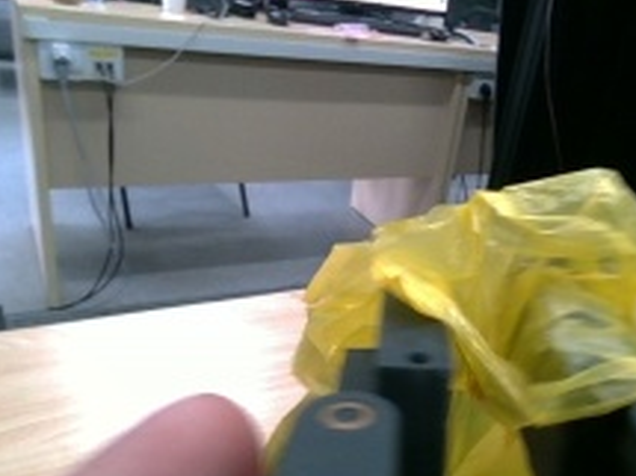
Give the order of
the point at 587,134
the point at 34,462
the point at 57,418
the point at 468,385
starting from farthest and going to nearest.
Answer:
1. the point at 587,134
2. the point at 57,418
3. the point at 34,462
4. the point at 468,385

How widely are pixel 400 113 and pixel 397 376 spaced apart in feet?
6.253

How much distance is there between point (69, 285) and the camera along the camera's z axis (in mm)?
1856

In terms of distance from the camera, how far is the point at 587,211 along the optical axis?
10.2 cm

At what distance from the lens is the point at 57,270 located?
5.891 ft

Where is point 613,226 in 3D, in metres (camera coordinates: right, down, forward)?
(0.048, -0.002, 0.099)

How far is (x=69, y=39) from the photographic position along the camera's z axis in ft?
5.025

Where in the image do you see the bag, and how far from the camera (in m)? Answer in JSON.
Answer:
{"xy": [533, 294], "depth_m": 0.093}

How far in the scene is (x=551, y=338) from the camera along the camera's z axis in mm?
86

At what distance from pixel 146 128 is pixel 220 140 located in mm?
184

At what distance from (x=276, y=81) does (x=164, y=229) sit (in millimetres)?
756

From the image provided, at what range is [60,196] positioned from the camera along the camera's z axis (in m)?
2.356

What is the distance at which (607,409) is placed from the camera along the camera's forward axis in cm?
7.5

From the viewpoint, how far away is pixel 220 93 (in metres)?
1.710

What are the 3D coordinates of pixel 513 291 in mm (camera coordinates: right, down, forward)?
(30, 8, 94)

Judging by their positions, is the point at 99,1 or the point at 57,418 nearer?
the point at 57,418

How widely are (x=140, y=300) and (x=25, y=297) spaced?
27.9 centimetres

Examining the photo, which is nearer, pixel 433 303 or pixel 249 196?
pixel 433 303
